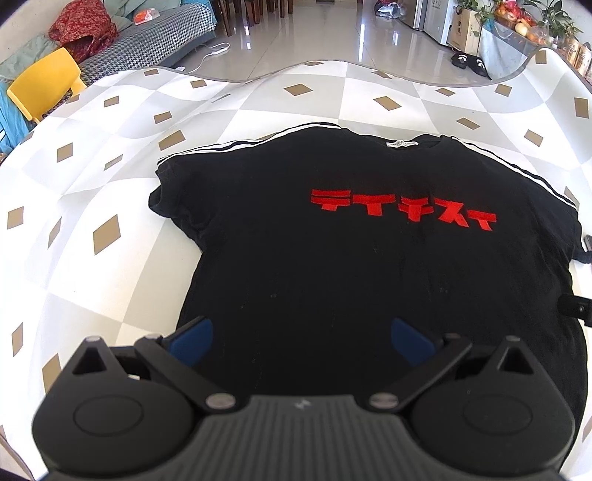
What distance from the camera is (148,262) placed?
0.857ft

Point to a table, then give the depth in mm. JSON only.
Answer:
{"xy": [122, 178], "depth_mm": 340}

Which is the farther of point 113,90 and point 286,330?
point 113,90

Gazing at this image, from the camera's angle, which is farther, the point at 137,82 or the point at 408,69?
the point at 408,69

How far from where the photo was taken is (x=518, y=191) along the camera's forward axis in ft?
0.932

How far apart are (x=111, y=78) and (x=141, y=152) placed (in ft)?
1.747

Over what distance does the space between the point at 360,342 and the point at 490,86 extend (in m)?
0.761

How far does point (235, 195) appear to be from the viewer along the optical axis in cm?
28.8

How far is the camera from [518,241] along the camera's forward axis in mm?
247

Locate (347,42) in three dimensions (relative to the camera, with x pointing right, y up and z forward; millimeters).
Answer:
(331, 1549, 1549)

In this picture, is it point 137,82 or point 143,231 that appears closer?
point 143,231

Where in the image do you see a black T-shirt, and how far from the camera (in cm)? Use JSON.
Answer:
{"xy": [363, 266], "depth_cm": 24.4}

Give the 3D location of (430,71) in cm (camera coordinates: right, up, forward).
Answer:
(79.0, 113.1, 129.1)

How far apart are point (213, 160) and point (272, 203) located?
113 millimetres

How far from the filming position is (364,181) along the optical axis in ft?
0.970

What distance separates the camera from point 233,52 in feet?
4.503

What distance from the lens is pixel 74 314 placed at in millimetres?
228

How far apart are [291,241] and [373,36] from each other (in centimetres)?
238.7

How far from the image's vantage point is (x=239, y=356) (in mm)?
203
